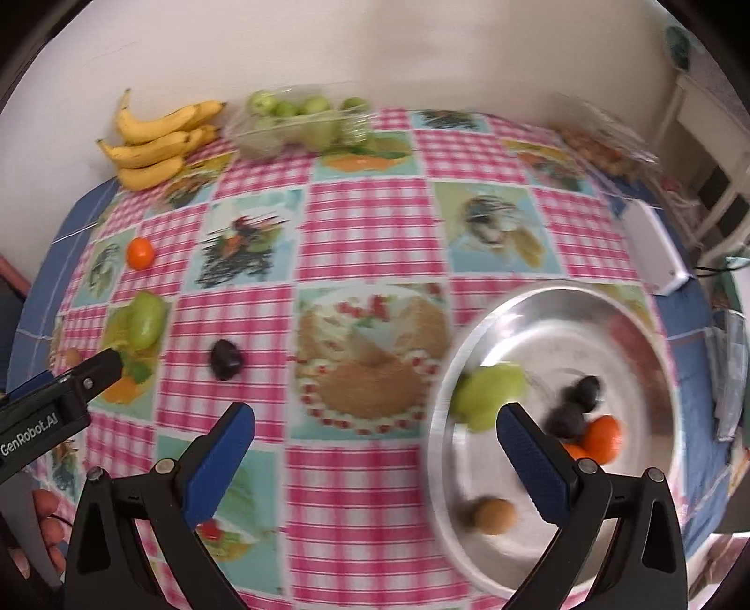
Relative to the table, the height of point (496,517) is 2.1 cm.
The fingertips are 5.9 cm off the table.
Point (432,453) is 3.2 cm above the table.
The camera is 19.2 cm above the table.
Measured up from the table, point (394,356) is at 0.0 cm.
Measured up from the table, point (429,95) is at 2.2 cm.
